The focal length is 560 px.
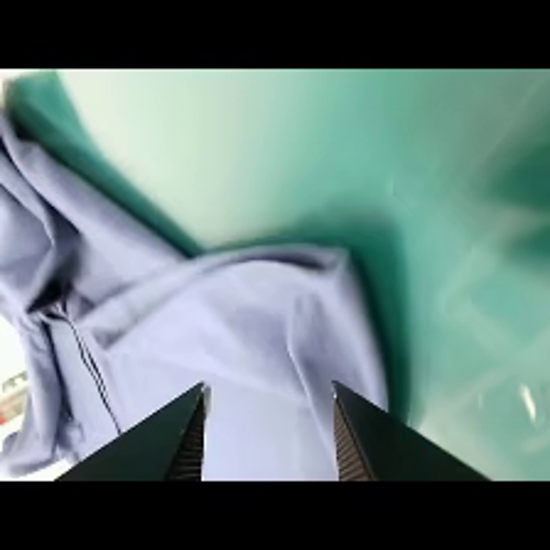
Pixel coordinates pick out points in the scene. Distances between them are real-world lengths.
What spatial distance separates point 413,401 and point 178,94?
169 millimetres

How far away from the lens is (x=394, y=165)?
7.42 inches

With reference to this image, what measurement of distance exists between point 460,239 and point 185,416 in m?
0.11

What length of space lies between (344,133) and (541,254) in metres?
0.08

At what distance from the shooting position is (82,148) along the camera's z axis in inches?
13.53

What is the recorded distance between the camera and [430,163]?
0.18 meters

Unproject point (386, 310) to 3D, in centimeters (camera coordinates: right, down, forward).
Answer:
(5.7, 0.2, 21.6)

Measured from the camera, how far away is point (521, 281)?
0.18 m

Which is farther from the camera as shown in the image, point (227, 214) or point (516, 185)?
point (227, 214)

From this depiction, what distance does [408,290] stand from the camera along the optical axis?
20.5 cm

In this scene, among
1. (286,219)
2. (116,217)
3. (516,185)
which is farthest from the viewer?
(116,217)

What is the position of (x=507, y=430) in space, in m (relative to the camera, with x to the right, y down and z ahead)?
(0.099, 0.046, 0.208)

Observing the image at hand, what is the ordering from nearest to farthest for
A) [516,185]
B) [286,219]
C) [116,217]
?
[516,185]
[286,219]
[116,217]

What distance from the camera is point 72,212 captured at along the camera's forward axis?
351 millimetres

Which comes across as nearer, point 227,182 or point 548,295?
point 548,295

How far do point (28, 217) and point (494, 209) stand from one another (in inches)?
13.13

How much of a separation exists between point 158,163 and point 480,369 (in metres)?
0.18

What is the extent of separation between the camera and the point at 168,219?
31.1 cm

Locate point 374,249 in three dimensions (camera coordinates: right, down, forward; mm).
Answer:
(50, -21, 207)

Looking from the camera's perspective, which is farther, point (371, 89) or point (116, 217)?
point (116, 217)

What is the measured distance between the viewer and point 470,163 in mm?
172

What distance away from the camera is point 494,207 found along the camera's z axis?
0.17m
